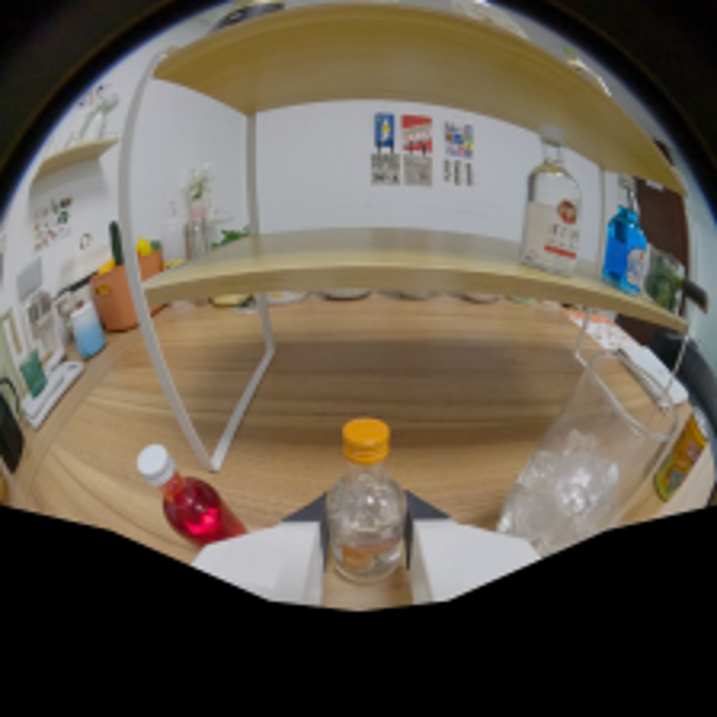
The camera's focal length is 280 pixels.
Operator: How far away does pixel <190, 260> sit from the point where this was shot?
a) 1562mm
b) 167mm
c) 741mm
d) 352mm
Robot: b
Operator: I want to know how far the wooden shelf rack at <401, 273> is from the camera.
a) 113mm
b) 66mm
c) 22mm
d) 39mm
Robot: a
Operator: Measure the straight-line distance from the wooden shelf rack at <401, 273> to the red label at <552, 216>.
a) 97mm
b) 53mm
Robot: a
Operator: i need the depth for the red label at <552, 216>
a) 68mm
b) 108mm
c) 172mm
Robot: b
Operator: From where this photo was taken, how far away is pixel <270, 526>?
a) 164mm
b) 107mm
Robot: a
Operator: Does the camera see pixel <168, 430> from a shorter distance than pixel <219, 513>?
a) Yes
b) No
Robot: b
Operator: How much further away from here is pixel <164, 385> than pixel <456, 542>?
a) 75mm
b) 156mm
c) 325mm
Robot: a
Operator: At what distance from the camera does pixel <484, 184> appear?
a) 2345mm
b) 1511mm
c) 5647mm
d) 3639mm
Robot: b
